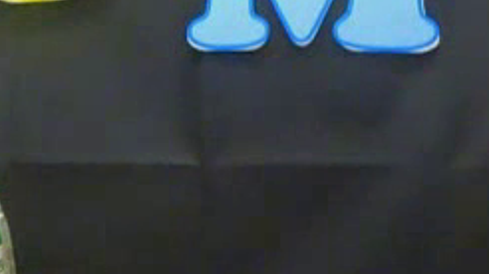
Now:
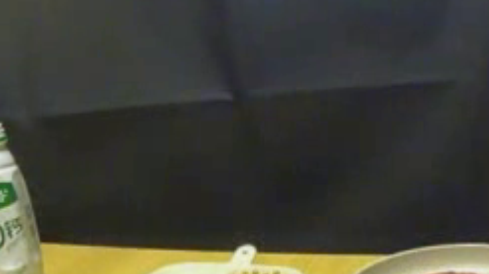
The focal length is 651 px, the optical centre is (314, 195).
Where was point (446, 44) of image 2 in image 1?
[394, 128]
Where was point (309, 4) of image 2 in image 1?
[274, 83]
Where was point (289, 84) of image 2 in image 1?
[248, 154]
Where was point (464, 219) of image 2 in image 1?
out of view
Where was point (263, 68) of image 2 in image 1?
[226, 137]
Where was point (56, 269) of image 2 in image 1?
out of view
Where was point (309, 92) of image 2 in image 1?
[265, 163]
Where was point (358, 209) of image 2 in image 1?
out of view
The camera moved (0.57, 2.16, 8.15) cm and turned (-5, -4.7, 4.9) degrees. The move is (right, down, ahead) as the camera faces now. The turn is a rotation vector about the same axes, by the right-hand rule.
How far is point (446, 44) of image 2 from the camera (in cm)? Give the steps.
Same point in image 1: (394, 128)
Lens distortion: too large to triangulate
Estimated depth ≈ 78.3 cm
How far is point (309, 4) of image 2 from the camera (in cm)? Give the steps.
Same point in image 1: (274, 83)
Lens distortion: too large to triangulate
Estimated depth ≈ 78.1 cm
